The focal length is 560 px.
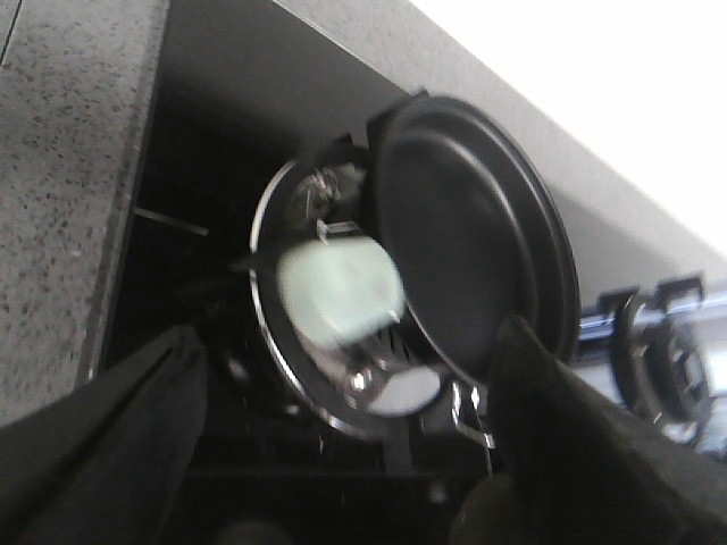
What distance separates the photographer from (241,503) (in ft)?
0.829

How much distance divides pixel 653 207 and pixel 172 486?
33.46 inches

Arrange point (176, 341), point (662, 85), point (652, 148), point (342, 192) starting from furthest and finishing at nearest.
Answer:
1. point (652, 148)
2. point (662, 85)
3. point (342, 192)
4. point (176, 341)

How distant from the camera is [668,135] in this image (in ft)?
2.208

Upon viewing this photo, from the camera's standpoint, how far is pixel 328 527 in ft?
0.917

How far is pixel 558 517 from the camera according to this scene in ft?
0.280

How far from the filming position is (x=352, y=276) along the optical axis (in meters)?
0.187

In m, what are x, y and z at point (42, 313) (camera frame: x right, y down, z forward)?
(-0.127, 0.026, 0.222)

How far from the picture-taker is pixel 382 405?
0.310 metres

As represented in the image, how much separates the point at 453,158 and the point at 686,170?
1.852 ft

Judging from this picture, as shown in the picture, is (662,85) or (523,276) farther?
(662,85)

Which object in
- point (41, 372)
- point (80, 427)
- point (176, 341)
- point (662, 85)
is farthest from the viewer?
point (662, 85)

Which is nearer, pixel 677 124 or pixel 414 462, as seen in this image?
pixel 414 462

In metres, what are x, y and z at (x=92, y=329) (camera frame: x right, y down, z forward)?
(-0.113, 0.034, 0.233)

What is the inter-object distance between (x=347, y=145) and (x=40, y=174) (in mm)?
174

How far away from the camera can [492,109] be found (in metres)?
0.544

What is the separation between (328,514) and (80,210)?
0.615 feet

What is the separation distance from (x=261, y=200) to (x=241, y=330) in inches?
2.71

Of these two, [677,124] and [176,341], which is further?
[677,124]

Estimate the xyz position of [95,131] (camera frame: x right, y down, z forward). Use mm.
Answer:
(-124, -53, 258)

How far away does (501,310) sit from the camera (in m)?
0.317

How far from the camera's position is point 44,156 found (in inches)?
9.42

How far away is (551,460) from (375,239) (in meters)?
0.153
